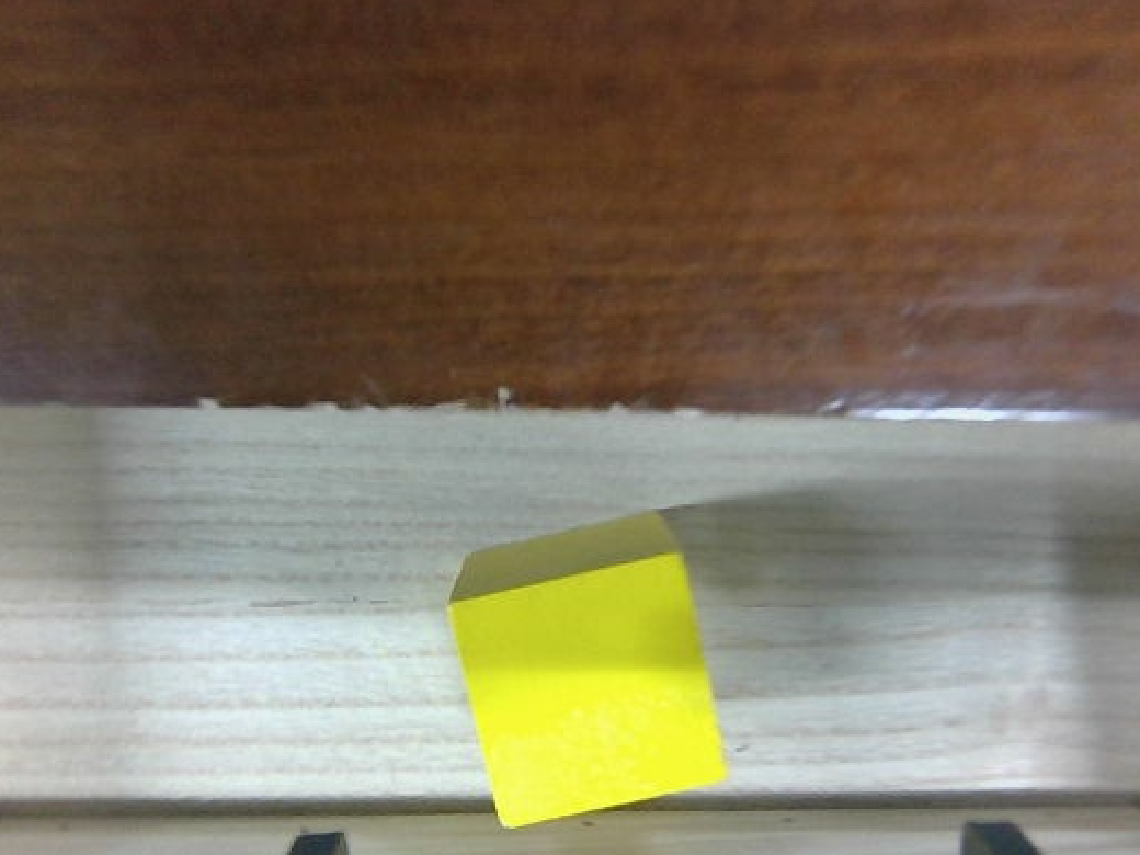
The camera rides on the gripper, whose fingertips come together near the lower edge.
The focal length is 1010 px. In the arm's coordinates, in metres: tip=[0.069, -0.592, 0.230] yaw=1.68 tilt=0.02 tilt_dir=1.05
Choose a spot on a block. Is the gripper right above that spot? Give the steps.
Block: at (575, 630)
Spot straight below the gripper: (622, 722)
Gap right in the picture ≈ -0.010 m
Gap up in the picture ≈ 0.021 m
Picture right, in the arm's axes = (cos(yaw), sin(yaw)) = (cos(1.68), sin(1.68)) = (-0.109, 0.994)
Picture up, in the arm's axes = (-sin(yaw), cos(yaw)) = (-0.994, -0.109)
Move = gap right × picture right + gap up × picture up = -0.010 × (-0.109, 0.994) + 0.021 × (-0.994, -0.109) = (-0.020, -0.012) m
New position = tip + move = (0.069, -0.592) + (-0.020, -0.012) = (0.049, -0.604) m
Length of the move = √((-0.020)² + (-0.012)²) = 0.023 m
Lined up (within 0.02 m)? 0.023 ≥ 0.02, so no
